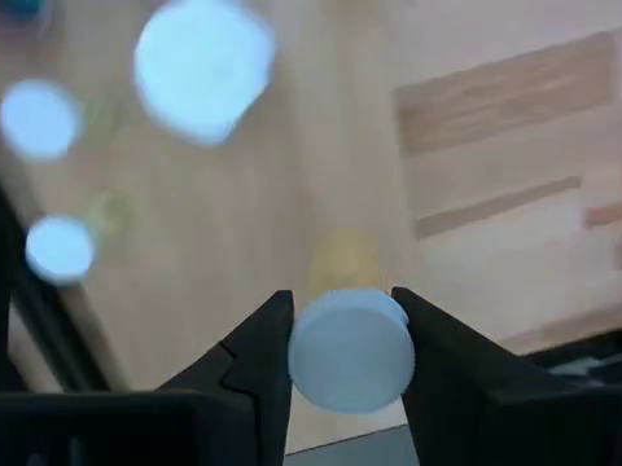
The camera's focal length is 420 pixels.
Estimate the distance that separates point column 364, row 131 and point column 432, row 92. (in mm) about 73 mm
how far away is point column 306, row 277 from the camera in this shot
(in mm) about 253 mm
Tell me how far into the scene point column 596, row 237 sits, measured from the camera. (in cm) about 32.0 cm
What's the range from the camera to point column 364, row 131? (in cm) about 22.8 cm
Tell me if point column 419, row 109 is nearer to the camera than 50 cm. yes
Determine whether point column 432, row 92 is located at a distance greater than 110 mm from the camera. yes
